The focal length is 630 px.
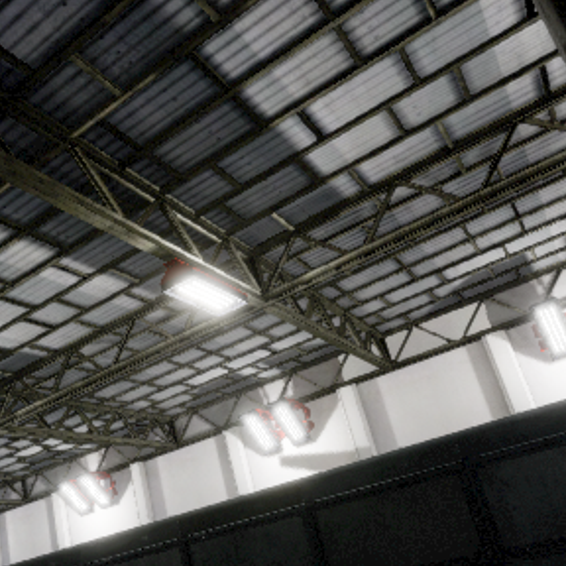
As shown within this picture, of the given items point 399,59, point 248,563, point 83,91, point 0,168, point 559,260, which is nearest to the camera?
point 0,168

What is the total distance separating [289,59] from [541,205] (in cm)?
766

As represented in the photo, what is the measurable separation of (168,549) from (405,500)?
11.7 feet

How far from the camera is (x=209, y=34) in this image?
24.1 feet

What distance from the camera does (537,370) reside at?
54.2 ft

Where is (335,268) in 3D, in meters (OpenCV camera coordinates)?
(0.82, -0.19, 11.15)

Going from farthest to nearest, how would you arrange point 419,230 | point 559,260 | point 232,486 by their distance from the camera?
point 232,486 > point 559,260 > point 419,230

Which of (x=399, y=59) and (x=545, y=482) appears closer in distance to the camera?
(x=545, y=482)

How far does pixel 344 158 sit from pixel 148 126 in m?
3.33

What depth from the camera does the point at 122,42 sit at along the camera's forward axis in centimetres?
714

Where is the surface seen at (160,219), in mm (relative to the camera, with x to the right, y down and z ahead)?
(-2048, -1002, 10315)

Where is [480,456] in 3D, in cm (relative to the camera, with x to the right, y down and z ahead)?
(215, 198, 722)

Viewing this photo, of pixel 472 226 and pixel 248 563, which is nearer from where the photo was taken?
pixel 248 563

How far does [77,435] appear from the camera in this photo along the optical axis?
1638 centimetres

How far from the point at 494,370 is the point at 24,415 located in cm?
1177

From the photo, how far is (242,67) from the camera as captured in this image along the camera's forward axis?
26.4 ft

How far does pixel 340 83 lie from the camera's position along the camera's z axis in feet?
28.6

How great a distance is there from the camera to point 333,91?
8.92 m

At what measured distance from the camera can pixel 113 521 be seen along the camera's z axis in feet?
68.1

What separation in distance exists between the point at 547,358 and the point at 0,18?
14454mm

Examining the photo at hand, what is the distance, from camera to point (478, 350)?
56.6ft

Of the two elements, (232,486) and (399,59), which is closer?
(399,59)

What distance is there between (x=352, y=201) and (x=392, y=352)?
7924 mm
